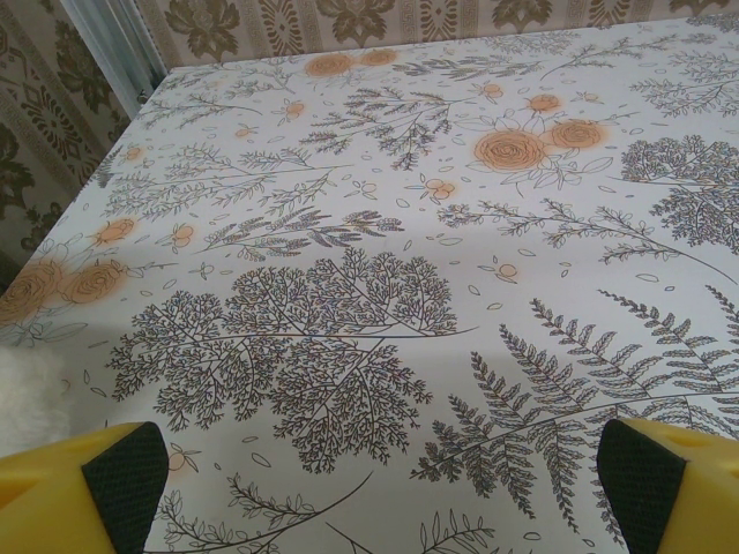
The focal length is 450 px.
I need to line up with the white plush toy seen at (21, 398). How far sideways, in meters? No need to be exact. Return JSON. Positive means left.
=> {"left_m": 0.11}
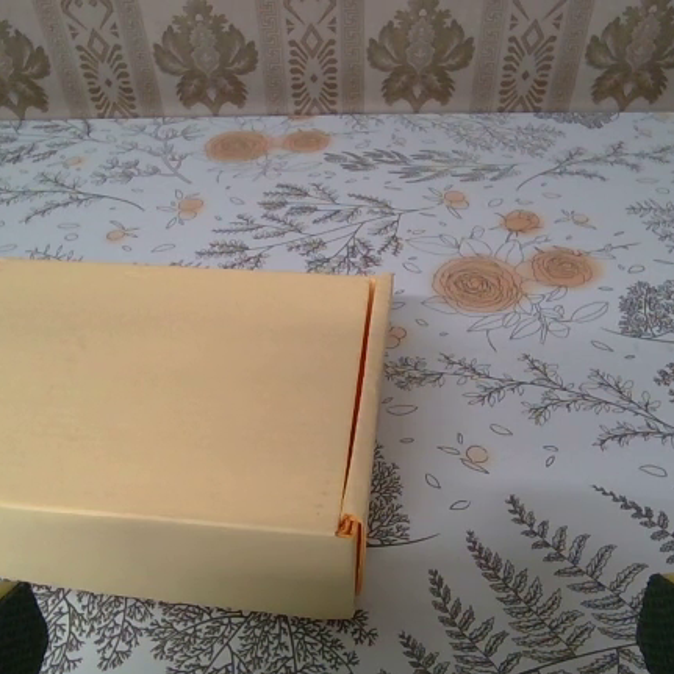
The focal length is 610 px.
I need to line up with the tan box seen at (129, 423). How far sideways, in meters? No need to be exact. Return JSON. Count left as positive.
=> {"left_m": 0.06}
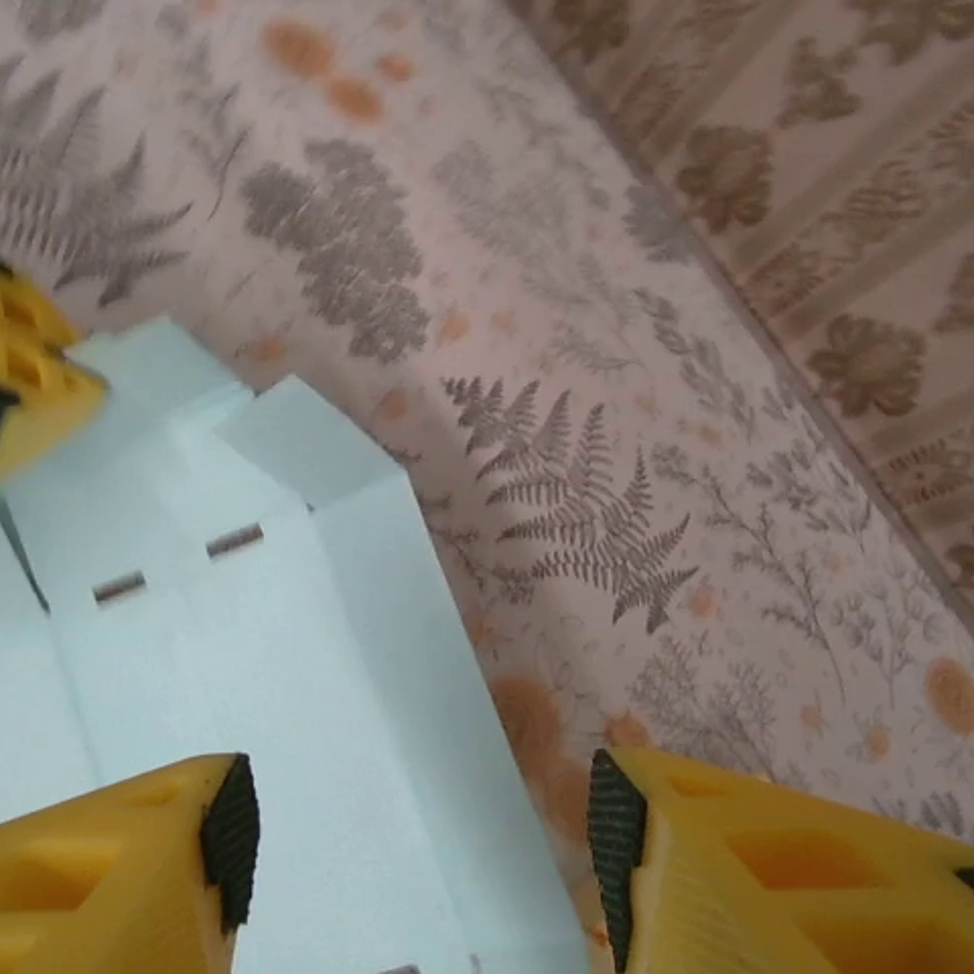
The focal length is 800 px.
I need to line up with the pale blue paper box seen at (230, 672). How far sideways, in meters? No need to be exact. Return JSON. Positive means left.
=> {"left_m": 0.06}
